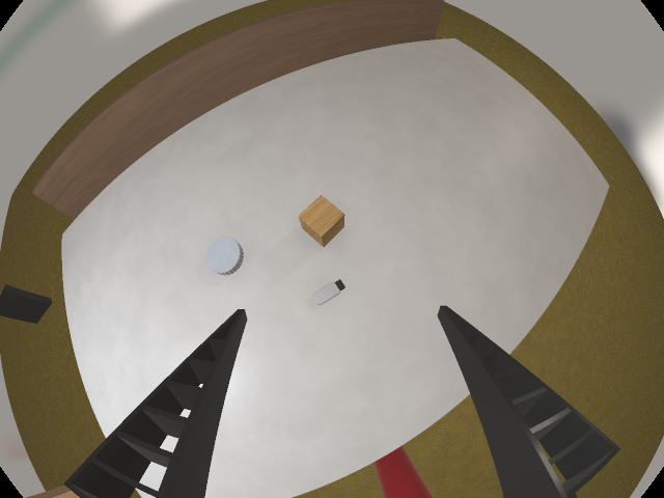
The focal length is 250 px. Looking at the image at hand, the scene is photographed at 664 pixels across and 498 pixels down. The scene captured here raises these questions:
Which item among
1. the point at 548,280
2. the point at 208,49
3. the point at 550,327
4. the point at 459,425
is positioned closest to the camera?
the point at 548,280

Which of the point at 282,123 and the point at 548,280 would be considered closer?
the point at 548,280

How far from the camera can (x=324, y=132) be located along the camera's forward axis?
426mm

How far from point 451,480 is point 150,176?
164.5cm

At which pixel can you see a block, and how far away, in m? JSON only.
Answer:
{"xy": [322, 220], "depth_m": 0.319}

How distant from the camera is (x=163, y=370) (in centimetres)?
29.6

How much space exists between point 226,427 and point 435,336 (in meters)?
0.330

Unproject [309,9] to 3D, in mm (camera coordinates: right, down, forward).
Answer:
(-58, -621, 425)

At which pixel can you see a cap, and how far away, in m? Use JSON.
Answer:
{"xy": [225, 255], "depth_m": 0.338}

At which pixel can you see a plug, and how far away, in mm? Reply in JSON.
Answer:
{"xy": [328, 292], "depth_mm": 325}

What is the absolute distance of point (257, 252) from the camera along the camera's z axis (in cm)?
35.4

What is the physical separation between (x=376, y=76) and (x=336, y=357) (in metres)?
0.597

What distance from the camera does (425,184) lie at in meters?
0.384

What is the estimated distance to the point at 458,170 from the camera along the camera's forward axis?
1.291 ft

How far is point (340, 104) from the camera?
17.80 inches

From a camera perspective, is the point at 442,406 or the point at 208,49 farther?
the point at 208,49

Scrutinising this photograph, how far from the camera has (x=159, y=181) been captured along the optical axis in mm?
410

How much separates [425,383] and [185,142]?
2.075ft

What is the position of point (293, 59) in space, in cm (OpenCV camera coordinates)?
(-11.1, -54.0, 55.4)

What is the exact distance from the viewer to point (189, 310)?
12.91 inches
